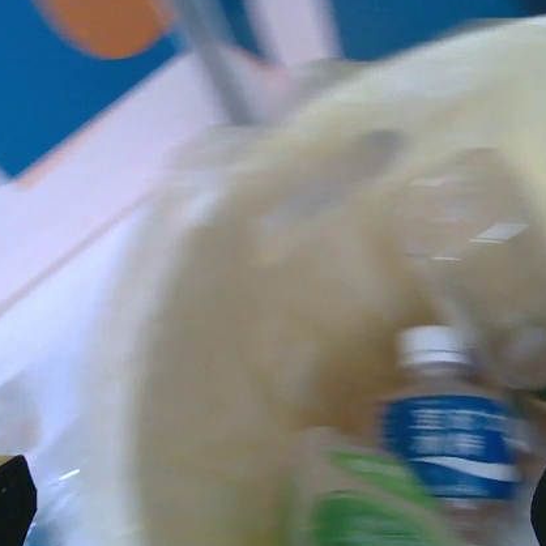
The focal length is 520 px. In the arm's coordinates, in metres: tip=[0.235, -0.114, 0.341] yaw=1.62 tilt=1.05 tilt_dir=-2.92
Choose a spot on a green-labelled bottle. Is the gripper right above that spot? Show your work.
Green-labelled bottle: pixel (383, 541)
Spot straight below the gripper: (354, 538)
Error right in the picture ≈ 0.008 m
Error up in the picture ≈ 0.000 m
Picture right, in the arm's axes = (cos(yaw), sin(yaw)) = (cos(1.62), sin(1.62)) = (-0.049, 0.999)
Picture up, in the arm's axes = (-sin(yaw), cos(yaw)) = (-0.999, -0.049)
Move = error right × picture right + error up × picture up = 0.008 × (-0.049, 0.999) + 0.000 × (-0.999, -0.049) = (0.000, 0.008) m
Goal = tip + move = (0.235, -0.114) + (0.000, 0.008) = (0.235, -0.106) m
Distance to move = √(0.000² + 0.008²) = 0.008 m
Lined up (within 0.02 m)? 0.008 < 0.02, so yes
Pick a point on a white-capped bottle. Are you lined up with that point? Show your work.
White-capped bottle: pixel (447, 436)
Spot straight below the gripper: (354, 538)
Error right in the picture ≈ 0.035 m
Error up in the picture ≈ 0.052 m
Picture right, in the arm's axes = (cos(yaw), sin(yaw)) = (cos(1.62), sin(1.62)) = (-0.049, 0.999)
Picture up, in the arm's axes = (-sin(yaw), cos(yaw)) = (-0.999, -0.049)
Move = error right × picture right + error up × picture up = 0.035 × (-0.049, 0.999) + 0.052 × (-0.999, -0.049) = (-0.054, 0.032) m
Goal = tip + move = (0.235, -0.114) + (-0.054, 0.032) = (0.181, -0.082) m
Distance to move = √((-0.054)² + 0.032²) = 0.063 m
Lined up (within 0.02 m)? 0.063 ≥ 0.02, so no
